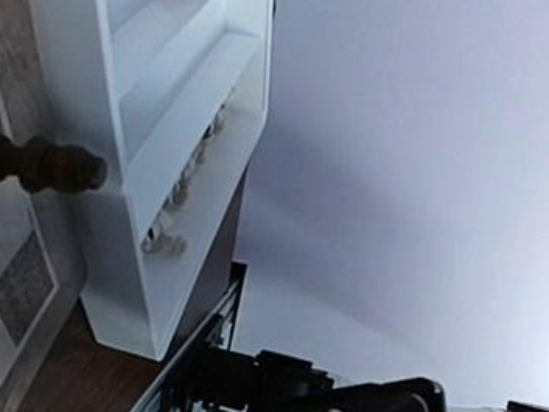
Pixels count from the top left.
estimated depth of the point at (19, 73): 0.14 meters
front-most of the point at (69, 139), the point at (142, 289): the point at (69, 139)
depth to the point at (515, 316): 0.72 meters
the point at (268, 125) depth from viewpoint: 0.73 meters
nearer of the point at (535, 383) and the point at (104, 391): the point at (104, 391)
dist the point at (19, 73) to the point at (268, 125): 0.59 meters
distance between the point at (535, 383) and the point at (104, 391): 0.69 meters
